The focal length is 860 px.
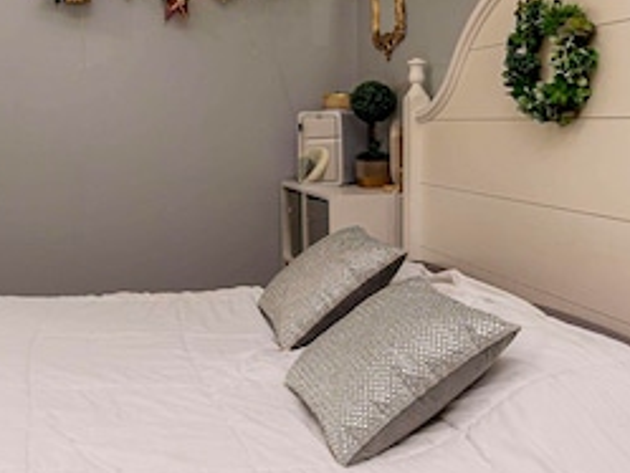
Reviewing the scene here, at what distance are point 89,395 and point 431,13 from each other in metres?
1.70

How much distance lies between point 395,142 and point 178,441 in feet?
5.65

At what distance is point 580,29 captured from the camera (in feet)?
5.74

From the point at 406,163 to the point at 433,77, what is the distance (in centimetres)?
30

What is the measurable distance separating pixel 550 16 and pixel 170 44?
1751 mm

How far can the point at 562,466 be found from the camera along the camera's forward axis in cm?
127

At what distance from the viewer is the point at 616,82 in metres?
1.69

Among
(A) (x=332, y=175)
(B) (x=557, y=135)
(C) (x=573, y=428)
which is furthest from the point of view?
(A) (x=332, y=175)

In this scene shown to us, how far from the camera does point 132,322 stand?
6.91 feet

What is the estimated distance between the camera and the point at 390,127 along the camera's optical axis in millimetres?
3097

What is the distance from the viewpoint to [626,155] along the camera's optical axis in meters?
1.67

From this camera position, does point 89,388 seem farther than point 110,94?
No

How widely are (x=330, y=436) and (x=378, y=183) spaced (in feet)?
5.39

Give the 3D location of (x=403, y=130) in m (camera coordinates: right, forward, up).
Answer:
(0.27, 2.71, 0.33)

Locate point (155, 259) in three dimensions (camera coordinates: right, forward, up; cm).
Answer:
(-62, 328, -8)

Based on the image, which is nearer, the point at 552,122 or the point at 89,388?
the point at 89,388

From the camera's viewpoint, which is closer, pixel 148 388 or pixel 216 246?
pixel 148 388

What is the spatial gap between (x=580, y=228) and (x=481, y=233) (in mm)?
437

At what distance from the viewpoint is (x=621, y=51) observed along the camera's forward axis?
65.9 inches

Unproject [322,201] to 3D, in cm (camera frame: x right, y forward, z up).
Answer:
(2, 283, 12)

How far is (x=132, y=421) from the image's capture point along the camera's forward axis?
145cm

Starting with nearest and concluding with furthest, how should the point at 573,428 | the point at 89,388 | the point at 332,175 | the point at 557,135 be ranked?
the point at 573,428 < the point at 89,388 < the point at 557,135 < the point at 332,175

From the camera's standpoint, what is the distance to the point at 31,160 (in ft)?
10.3
